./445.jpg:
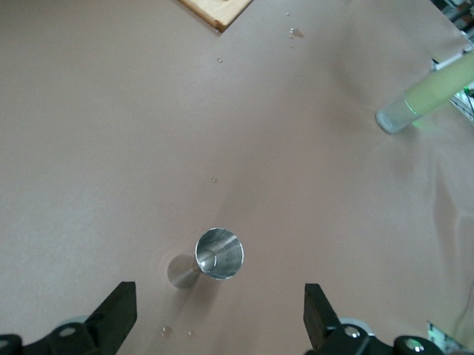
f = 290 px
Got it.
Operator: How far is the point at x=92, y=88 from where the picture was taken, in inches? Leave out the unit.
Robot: 15.7
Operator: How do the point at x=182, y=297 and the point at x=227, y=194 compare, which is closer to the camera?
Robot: point at x=182, y=297
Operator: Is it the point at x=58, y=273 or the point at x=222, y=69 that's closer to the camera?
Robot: point at x=58, y=273
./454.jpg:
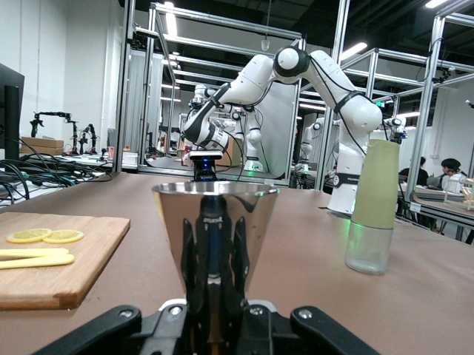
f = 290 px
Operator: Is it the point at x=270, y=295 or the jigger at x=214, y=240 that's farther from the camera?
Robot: point at x=270, y=295
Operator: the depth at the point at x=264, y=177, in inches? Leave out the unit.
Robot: 98.4
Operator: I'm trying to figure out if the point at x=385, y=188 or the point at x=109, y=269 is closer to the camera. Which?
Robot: point at x=109, y=269
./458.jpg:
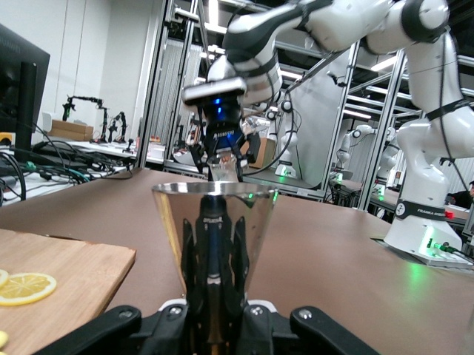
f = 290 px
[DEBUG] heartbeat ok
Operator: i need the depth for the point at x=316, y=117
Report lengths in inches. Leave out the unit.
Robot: 102.7
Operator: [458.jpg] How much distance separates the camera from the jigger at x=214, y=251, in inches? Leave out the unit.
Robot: 4.0
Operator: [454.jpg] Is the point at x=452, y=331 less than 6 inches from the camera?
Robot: No
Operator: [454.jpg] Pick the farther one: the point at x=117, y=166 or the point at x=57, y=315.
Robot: point at x=117, y=166
